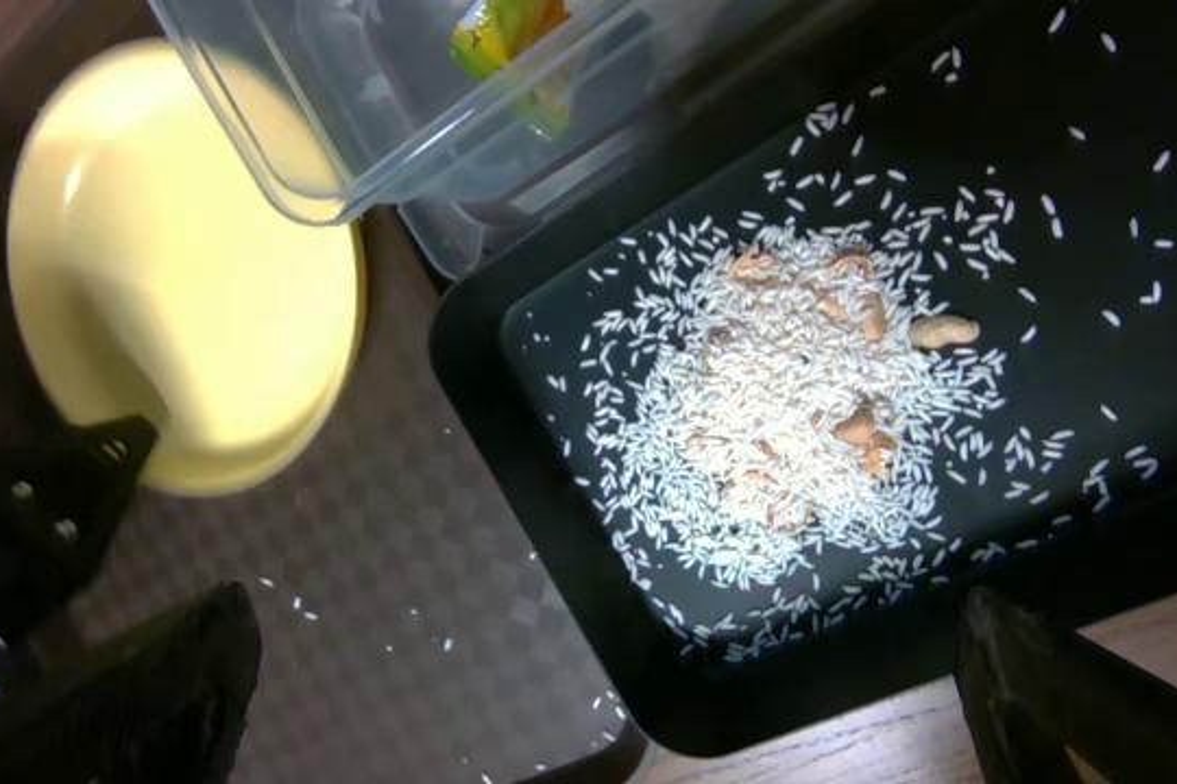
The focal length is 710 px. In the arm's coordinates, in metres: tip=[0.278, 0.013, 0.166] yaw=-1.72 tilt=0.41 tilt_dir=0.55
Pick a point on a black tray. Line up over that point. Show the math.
Black tray: pixel (1158, 96)
Going straight down, the gripper lands at: (726, 430)
Offset right in the image ≈ 0.126 m
Offset up in the image ≈ 0.109 m
Image right, in the arm's axes = (cos(yaw), sin(yaw)) = (cos(-1.72), sin(-1.72)) = (-0.149, -0.989)
Image up, in the arm's axes = (-sin(yaw), cos(yaw)) = (0.989, -0.149)
Move = offset right × image right + offset up × image up = 0.126 × (-0.149, -0.989) + 0.109 × (0.989, -0.149) = (0.089, -0.141) m
Target = tip + move = (0.278, 0.013) + (0.089, -0.141) = (0.367, -0.128) m
Distance to move = √(0.089² + (-0.141)²) = 0.167 m
Lined up before the move (within 0.02 m)? 0.167 ≥ 0.02, so no
